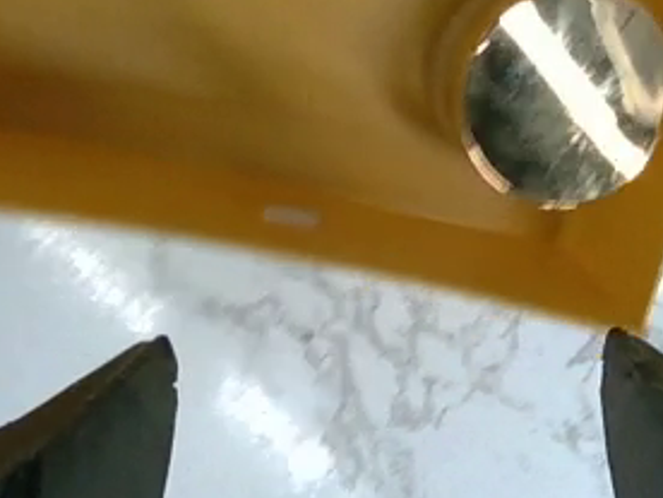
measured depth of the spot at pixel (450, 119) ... 9.5 inches
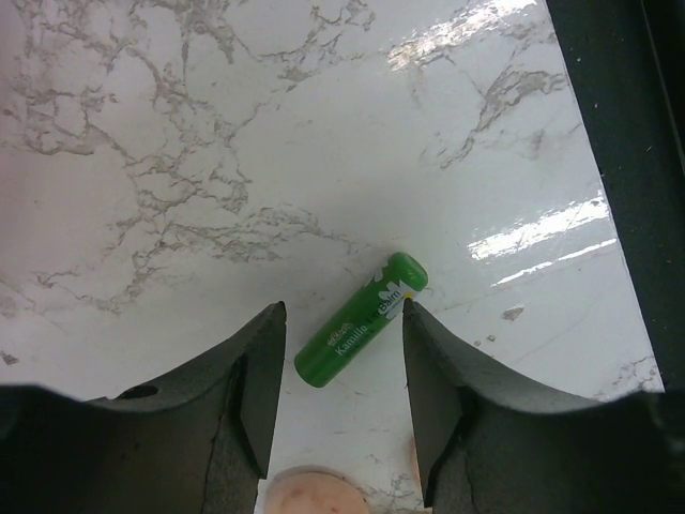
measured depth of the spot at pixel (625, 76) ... 5.8 inches
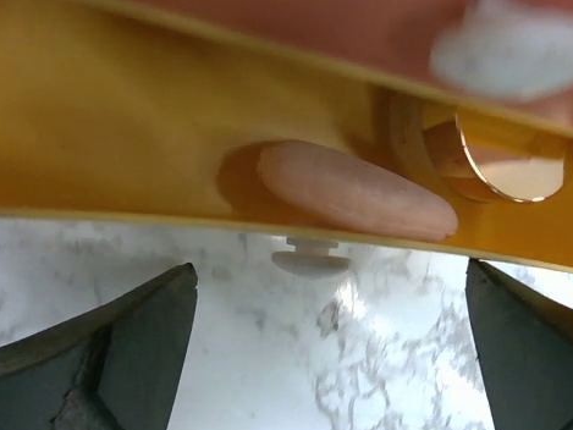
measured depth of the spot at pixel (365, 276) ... 7.1 inches
